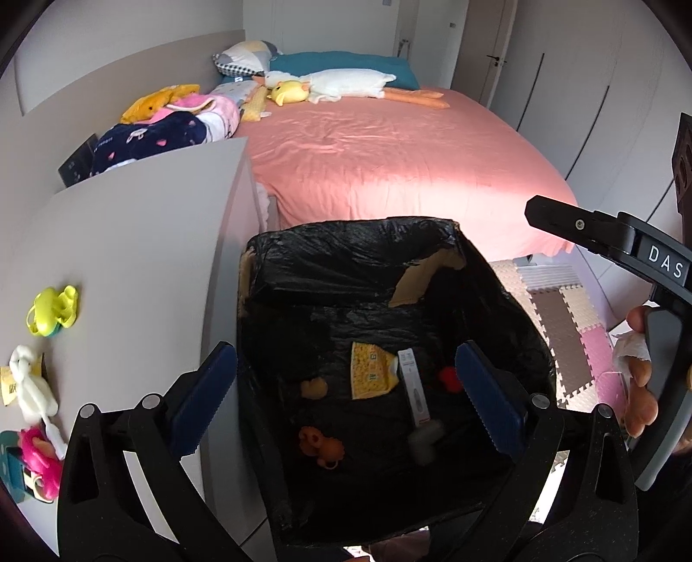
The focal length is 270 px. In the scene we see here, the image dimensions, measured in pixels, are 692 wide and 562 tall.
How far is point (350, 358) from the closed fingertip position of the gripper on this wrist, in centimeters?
34.0

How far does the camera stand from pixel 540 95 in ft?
4.61

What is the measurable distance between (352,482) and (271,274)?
0.34m

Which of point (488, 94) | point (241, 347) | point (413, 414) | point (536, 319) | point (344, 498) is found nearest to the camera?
point (241, 347)

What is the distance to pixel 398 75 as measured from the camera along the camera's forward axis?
137.2cm

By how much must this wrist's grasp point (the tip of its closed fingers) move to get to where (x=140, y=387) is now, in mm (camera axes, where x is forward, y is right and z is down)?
(6, -149, 46)

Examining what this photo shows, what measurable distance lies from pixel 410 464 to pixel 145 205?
524 mm

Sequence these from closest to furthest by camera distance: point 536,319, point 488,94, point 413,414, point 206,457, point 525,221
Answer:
point 206,457
point 413,414
point 525,221
point 536,319
point 488,94

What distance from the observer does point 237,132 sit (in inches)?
36.68

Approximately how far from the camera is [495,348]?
0.32 m

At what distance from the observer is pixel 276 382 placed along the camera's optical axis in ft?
1.29

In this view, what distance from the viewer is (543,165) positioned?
3.402 ft

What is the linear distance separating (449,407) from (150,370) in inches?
16.84

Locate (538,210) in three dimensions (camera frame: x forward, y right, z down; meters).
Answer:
(0.116, 0.105, -0.036)

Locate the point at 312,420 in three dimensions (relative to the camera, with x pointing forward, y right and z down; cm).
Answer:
(38.5, -5.7, 23.4)

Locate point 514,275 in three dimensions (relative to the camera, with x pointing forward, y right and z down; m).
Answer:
(1.189, 0.859, -0.005)

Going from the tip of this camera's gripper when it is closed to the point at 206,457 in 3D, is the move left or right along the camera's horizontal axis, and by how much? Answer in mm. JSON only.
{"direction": "left", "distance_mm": 91}

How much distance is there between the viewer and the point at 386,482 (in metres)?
0.32

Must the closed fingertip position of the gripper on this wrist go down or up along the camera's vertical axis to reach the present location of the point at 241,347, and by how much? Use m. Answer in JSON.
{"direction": "down", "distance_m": 0.040}

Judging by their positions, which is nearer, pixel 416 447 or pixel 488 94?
pixel 416 447

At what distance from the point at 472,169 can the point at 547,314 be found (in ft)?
2.71

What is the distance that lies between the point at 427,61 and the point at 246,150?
4.12 meters

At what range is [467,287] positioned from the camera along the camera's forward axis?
1.224 feet

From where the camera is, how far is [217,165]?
0.974 ft

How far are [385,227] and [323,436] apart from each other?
334 millimetres

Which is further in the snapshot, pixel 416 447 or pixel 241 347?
pixel 416 447

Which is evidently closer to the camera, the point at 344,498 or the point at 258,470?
the point at 258,470
